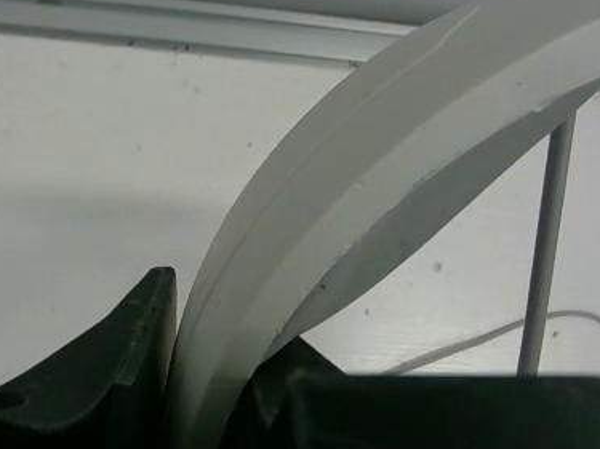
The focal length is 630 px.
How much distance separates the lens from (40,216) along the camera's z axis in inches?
18.10

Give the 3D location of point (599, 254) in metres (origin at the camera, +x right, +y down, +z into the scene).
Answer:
(0.247, 0.025, 0.550)

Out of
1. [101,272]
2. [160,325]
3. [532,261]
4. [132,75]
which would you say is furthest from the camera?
[532,261]

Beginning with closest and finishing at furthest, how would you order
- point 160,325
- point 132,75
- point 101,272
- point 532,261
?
point 160,325
point 101,272
point 132,75
point 532,261

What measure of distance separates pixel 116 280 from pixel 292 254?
408 millimetres

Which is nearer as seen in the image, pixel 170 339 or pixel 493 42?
pixel 493 42

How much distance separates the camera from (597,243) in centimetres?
55.1

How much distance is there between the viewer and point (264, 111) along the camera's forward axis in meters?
0.514

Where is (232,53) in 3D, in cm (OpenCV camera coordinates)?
(-5.8, -14.6, 52.9)

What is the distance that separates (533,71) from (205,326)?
54 millimetres

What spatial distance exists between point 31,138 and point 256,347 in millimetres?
444

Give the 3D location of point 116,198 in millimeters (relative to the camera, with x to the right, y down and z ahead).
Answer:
(-143, -20, 475)

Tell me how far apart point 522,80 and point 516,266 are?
485 millimetres

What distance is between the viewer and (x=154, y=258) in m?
0.472

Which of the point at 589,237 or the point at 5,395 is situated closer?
the point at 5,395

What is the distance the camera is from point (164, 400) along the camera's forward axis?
104 mm

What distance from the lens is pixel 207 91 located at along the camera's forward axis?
50.7cm

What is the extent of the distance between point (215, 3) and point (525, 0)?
1.636 ft

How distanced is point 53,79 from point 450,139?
472 millimetres

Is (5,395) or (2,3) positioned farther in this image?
(2,3)

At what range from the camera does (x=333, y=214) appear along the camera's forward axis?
3.11 inches

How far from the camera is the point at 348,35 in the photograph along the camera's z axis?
1.825 feet

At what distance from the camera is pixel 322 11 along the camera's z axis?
569 mm
